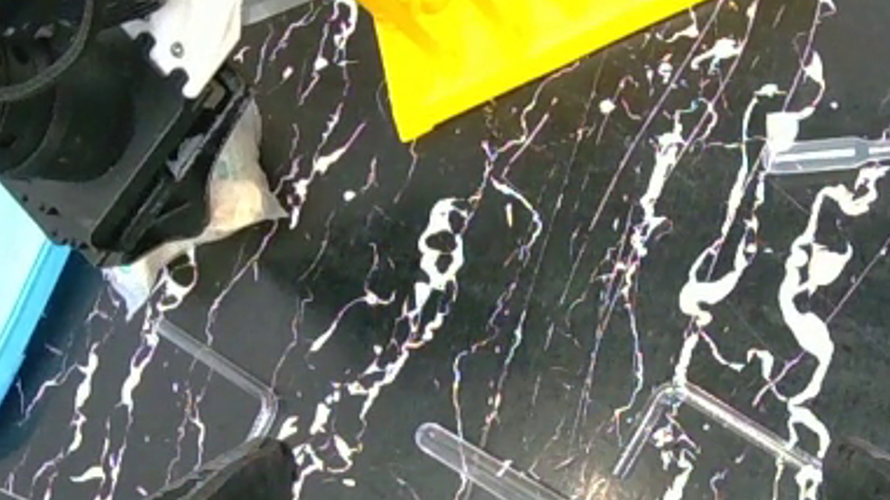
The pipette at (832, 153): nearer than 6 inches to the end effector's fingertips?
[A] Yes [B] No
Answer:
B
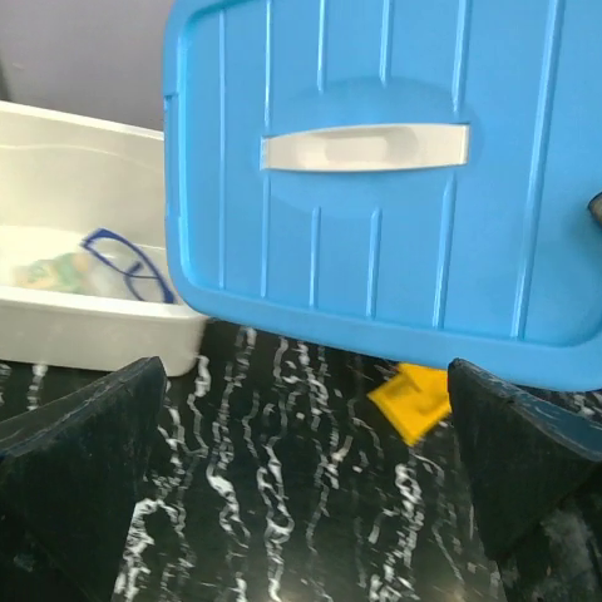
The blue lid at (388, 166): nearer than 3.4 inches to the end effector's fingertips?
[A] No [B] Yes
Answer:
A
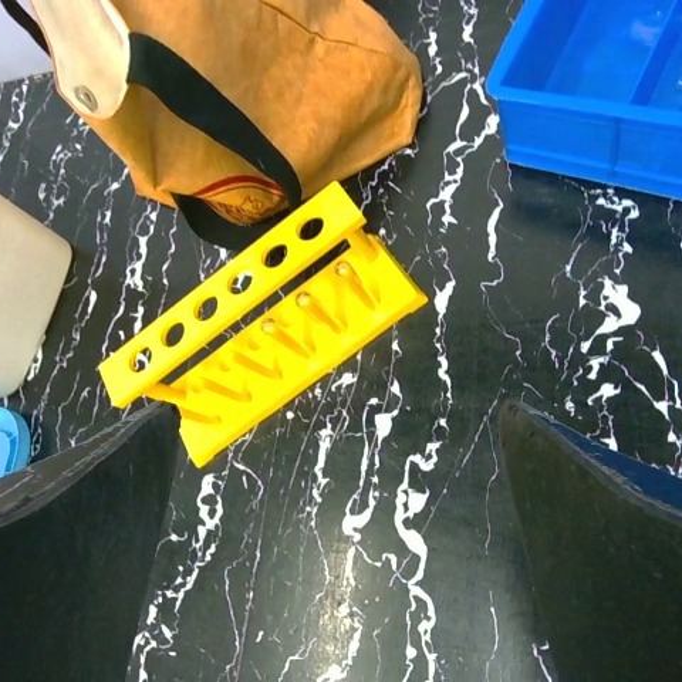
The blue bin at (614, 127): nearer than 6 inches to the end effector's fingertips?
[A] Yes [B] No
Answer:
B
